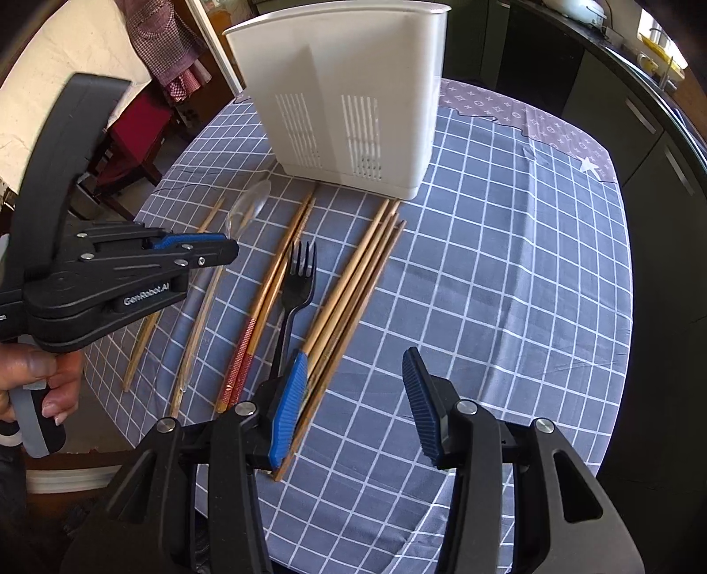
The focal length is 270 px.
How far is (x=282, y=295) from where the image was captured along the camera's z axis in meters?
0.208

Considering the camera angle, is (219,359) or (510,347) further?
(219,359)

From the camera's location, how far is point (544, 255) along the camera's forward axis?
189 millimetres

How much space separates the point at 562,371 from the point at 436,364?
10.7 cm

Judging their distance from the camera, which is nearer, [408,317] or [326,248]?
[408,317]

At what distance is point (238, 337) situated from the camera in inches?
8.07

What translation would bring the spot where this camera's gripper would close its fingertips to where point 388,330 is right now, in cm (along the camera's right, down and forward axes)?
(2.5, -0.9, 6.2)

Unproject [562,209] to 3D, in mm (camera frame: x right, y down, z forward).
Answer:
(207, -81, 199)

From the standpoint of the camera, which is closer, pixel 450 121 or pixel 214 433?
pixel 214 433

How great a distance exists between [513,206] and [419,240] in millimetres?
100

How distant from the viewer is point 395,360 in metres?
0.183

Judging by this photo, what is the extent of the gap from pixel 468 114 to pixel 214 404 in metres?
0.399

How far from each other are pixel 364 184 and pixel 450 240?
8.4cm

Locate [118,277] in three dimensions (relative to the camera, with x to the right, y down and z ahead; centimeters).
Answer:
(-10.4, -0.6, 8.8)

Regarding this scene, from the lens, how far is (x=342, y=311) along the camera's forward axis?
19.6 centimetres

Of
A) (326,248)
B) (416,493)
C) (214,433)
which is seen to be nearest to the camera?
(214,433)

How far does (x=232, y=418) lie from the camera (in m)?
0.070

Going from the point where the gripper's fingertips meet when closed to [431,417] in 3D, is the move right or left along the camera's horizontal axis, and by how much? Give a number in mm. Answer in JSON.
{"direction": "right", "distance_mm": 23}

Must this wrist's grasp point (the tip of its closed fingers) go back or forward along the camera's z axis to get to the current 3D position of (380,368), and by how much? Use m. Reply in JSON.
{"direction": "forward", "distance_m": 0.054}

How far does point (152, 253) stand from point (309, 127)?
0.451ft

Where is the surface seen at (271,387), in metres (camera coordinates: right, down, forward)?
(-0.028, 0.034, 0.090)

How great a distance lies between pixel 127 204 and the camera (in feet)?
4.583

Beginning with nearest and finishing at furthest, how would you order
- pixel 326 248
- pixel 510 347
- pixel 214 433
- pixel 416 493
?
pixel 214 433 < pixel 416 493 < pixel 510 347 < pixel 326 248

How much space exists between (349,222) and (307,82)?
11.9cm

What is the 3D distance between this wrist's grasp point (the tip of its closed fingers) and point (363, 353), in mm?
60

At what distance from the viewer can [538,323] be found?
17.3 cm

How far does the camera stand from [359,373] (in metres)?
0.184
